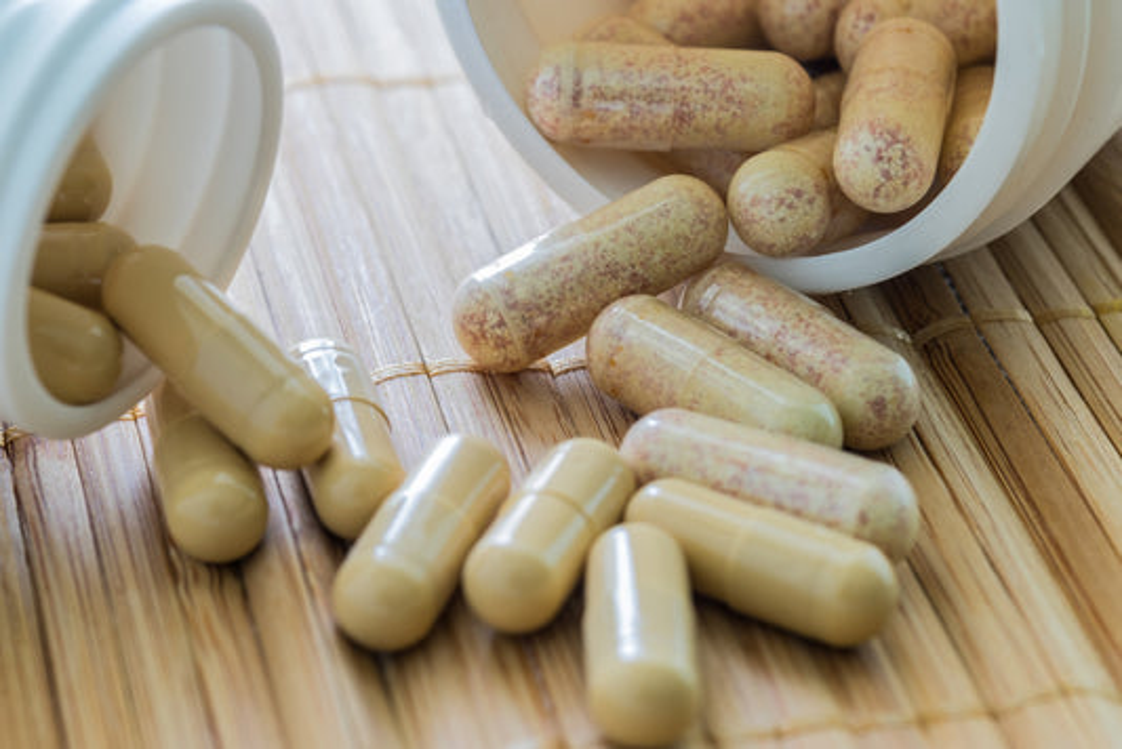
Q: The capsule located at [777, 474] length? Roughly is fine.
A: 2 cm
